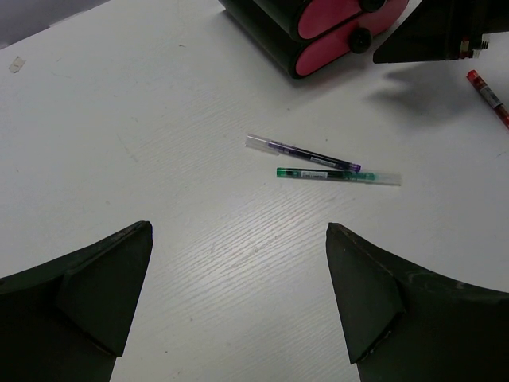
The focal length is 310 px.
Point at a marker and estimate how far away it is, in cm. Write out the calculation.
Pixel: (255, 142)
Edges: (247, 140), (360, 170)
Span in the image = sqrt((360 - 247)**2 + (170 - 140)**2) = 117 px
Actual span ~ 14.0 cm
Distance = focal length * actual span / span in the image = 310 * 14.0 / 117 = 37.1 cm
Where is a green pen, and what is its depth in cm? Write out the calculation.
Pixel: (367, 177)
Edges: (277, 171), (401, 179)
Span in the image = sqrt((401 - 277)**2 + (179 - 171)**2) = 124 px
Actual span ~ 14.3 cm
Distance = focal length * actual span / span in the image = 310 * 14.3 / 124 = 35.8 cm
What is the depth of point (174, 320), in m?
0.323
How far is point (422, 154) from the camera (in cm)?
36.7
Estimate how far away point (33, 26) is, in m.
0.532
